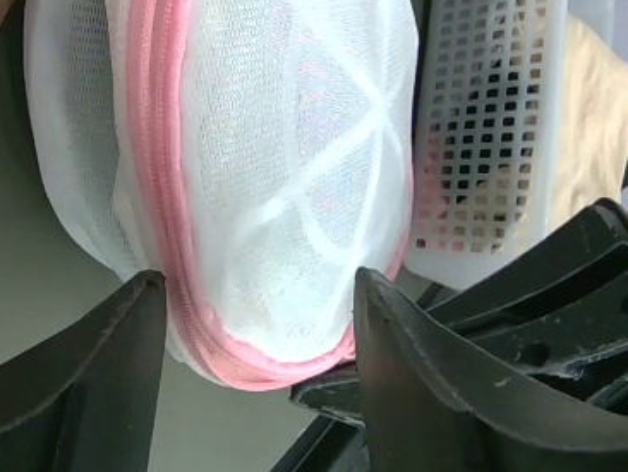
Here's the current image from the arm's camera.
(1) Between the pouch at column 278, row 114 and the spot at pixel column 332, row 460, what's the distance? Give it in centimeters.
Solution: Around 31.4 centimeters, point to point.
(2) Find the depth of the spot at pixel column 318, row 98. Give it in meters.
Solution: I'd estimate 0.183 meters.
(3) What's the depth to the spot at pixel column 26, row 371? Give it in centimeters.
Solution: Roughly 8.6 centimeters from the viewpoint.
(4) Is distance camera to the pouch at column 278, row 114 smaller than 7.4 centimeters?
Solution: no
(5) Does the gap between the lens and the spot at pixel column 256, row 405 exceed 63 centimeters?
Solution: no
